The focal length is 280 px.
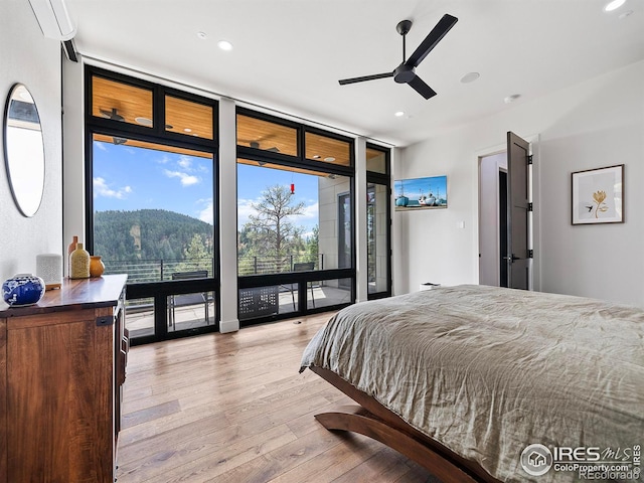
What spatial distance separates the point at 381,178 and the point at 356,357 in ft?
14.4

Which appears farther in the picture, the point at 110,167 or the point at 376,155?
the point at 376,155

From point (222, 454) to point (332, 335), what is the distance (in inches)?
34.0

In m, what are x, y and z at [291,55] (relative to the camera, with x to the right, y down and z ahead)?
(-0.30, -1.80, 2.77)

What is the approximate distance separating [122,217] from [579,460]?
3.88m

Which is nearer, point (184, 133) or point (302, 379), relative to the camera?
point (302, 379)

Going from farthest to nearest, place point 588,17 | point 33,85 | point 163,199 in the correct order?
point 163,199 → point 588,17 → point 33,85

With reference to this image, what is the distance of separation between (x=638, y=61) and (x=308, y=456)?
4584 millimetres

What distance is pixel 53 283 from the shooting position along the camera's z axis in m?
1.65

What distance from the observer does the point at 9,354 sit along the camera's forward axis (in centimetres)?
111

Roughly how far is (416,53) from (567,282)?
10.4 feet

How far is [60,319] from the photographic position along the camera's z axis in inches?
46.7

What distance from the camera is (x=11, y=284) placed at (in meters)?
1.15

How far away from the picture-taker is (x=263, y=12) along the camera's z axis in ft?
7.30

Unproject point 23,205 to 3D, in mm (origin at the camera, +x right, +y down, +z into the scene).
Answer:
(-1648, -197, 1573)

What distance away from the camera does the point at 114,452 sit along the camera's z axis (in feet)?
4.21

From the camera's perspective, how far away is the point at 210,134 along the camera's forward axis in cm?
362

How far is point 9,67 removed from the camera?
55.5 inches

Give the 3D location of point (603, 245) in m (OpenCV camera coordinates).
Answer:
(3.07, 0.04, 3.11)

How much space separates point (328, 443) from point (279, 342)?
169 cm

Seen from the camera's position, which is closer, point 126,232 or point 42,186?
point 42,186

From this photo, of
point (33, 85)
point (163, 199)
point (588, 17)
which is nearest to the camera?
point (33, 85)

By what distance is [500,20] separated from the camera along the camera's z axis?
7.59 ft
